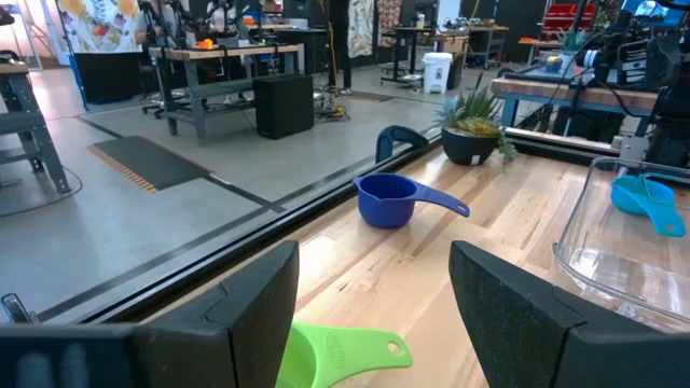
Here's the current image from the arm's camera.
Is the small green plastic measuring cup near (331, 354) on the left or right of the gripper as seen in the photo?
Pretty sure it's left.
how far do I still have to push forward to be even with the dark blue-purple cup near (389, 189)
35.1 cm more.
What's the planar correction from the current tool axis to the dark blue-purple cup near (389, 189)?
It's 4.5 cm right and 9.6 cm down in the gripper's frame.
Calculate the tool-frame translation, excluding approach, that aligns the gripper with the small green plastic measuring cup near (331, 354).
Move 2.0 cm left and 10.8 cm down.
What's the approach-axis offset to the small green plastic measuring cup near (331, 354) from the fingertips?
7.1 cm.
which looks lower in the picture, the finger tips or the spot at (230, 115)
The finger tips are lower in the picture.
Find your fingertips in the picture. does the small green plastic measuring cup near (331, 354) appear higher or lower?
In the picture, the small green plastic measuring cup near (331, 354) appears lower than the fingertips.
